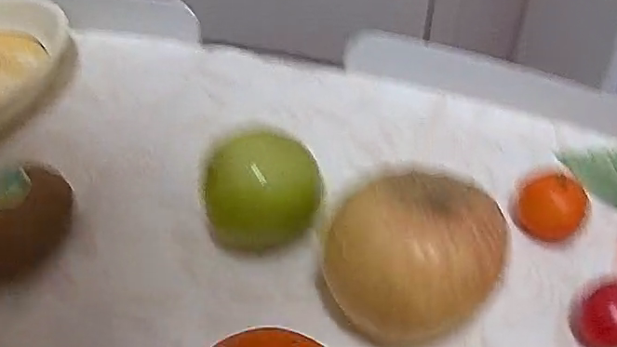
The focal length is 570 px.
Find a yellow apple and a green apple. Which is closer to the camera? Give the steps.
Yellow apple: at (412, 254), depth ≈ 18.5 cm
Green apple: at (260, 188), depth ≈ 23.0 cm
Compare the depths: 18.5 < 23.0
Closer: yellow apple
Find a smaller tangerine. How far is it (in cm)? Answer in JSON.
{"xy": [552, 205], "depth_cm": 24.8}
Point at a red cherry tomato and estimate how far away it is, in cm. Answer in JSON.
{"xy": [605, 312], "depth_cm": 20.9}
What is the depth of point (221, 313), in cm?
23.8
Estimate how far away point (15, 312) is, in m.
0.239
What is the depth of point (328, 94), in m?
0.338
